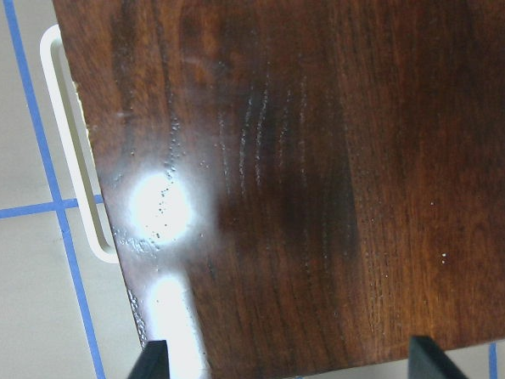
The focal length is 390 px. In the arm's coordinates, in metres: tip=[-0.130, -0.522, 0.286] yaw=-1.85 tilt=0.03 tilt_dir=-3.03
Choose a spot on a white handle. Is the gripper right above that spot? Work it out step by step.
White handle: pixel (52, 42)
Spot straight below the gripper: (274, 279)
Offset right in the picture: about -0.144 m
Offset up in the picture: about 0.153 m
Picture right, in the arm's axes = (cos(yaw), sin(yaw)) = (cos(-1.85), sin(-1.85)) = (-0.276, -0.961)
Picture up, in the arm's axes = (-sin(yaw), cos(yaw)) = (0.961, -0.276)
Move = offset right * picture right + offset up * picture up = -0.144 * (-0.276, -0.961) + 0.153 * (0.961, -0.276) = (0.187, 0.096) m
Goal = tip + move = (-0.130, -0.522) + (0.187, 0.096) = (0.057, -0.426) m
Length of the move = sqrt(0.187^2 + 0.096^2) = 0.210 m
Lined up (within 0.02 m)? 0.210 >= 0.02, so no
